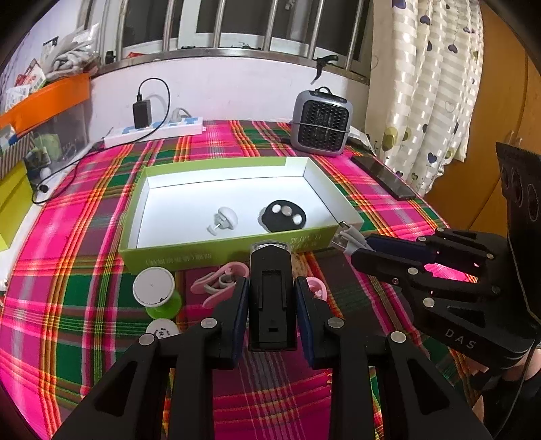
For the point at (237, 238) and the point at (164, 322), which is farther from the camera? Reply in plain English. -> The farther one is the point at (237, 238).
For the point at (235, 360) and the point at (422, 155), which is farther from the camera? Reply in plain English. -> The farther one is the point at (422, 155).
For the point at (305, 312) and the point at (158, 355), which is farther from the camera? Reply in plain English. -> The farther one is the point at (305, 312).
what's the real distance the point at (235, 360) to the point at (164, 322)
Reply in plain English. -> About 84 mm, straight-line.
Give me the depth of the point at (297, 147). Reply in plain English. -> Somewhere near 408 mm.
